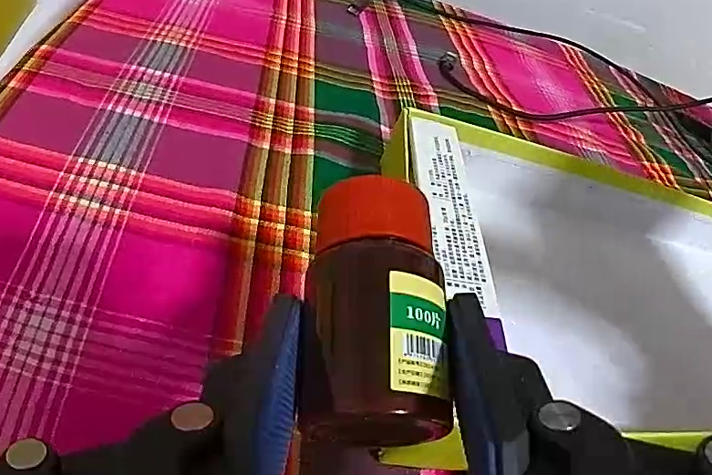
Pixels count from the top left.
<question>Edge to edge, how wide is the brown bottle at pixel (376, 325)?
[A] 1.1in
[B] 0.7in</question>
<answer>A</answer>
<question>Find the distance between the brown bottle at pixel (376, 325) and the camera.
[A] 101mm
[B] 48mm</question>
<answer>A</answer>
